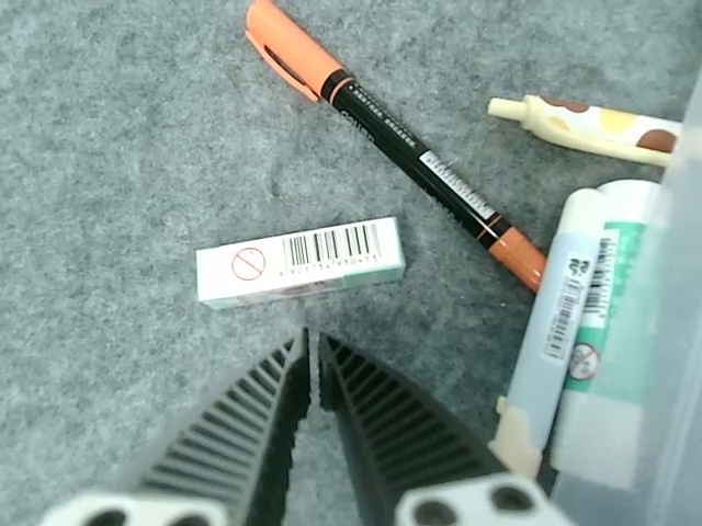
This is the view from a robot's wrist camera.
Operator: Would you mind estimating how wide the spotted cream pen is in centimetres?
Robot: 1.2 cm.
Operator: How far apart, point to point, are the grey tabletop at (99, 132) and the spotted cream pen at (587, 123)?
A) 16.0 cm
B) 5.0 cm
C) 7.3 cm
D) 10.8 cm
Robot: A
Operator: Estimate the distance from the camera to the orange-capped black marker.
A) 7.7 cm
B) 15.4 cm
Robot: B
